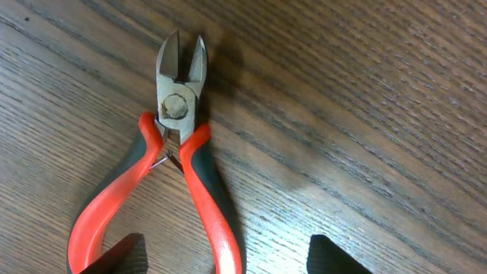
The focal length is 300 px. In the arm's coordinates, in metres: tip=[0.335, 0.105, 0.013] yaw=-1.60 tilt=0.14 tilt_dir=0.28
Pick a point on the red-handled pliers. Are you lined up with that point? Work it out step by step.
Red-handled pliers: pixel (177, 93)
Going straight down, the gripper lands at: (225, 218)
Error right in the picture ≈ -0.015 m
Error up in the picture ≈ 0.047 m
Picture right, in the arm's axes = (cos(yaw), sin(yaw)) = (cos(-1.60), sin(-1.60)) = (-0.029, -1.000)
Picture up, in the arm's axes = (-sin(yaw), cos(yaw)) = (1.000, -0.029)
Move = error right · picture right + error up · picture up = -0.015 · (-0.029, -1.000) + 0.047 · (1.000, -0.029) = (0.047, 0.014) m
Goal = tip + move = (0.335, 0.105) + (0.047, 0.014) = (0.382, 0.119) m
Distance to move = √(0.047² + 0.014²) = 0.049 m
Lined up (within 0.02 m)? 0.049 ≥ 0.02, so no
